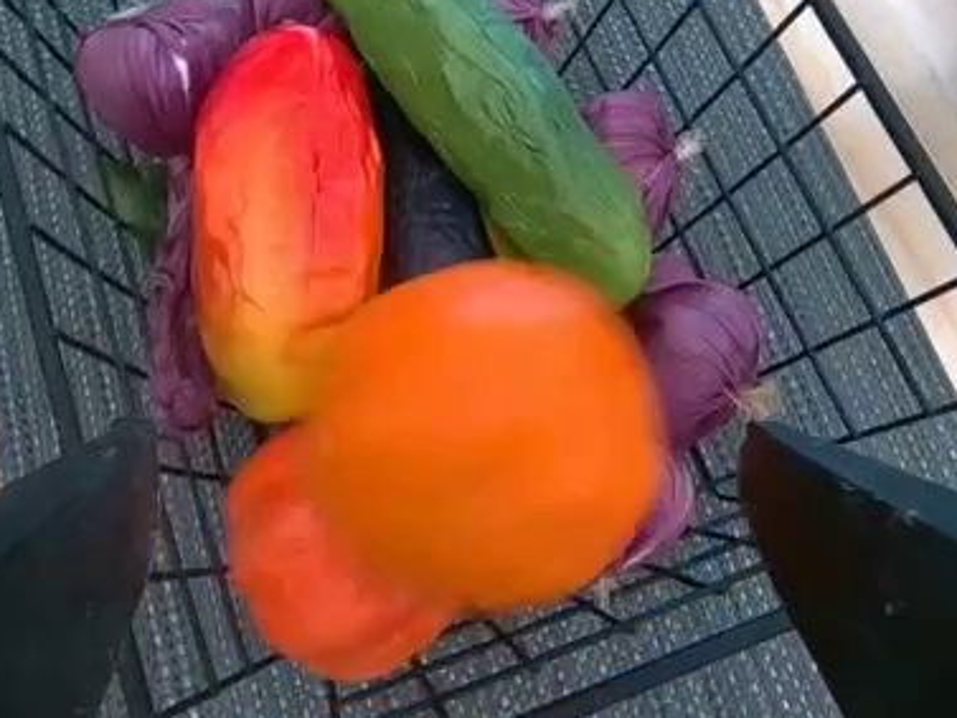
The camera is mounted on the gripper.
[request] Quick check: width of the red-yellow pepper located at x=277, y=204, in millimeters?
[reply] 55
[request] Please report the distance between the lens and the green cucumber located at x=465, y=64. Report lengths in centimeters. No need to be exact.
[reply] 22
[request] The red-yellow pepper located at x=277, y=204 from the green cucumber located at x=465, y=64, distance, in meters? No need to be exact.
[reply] 0.06
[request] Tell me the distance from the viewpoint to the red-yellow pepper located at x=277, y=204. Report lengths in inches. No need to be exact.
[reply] 9
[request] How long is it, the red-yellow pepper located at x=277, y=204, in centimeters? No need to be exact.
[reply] 12
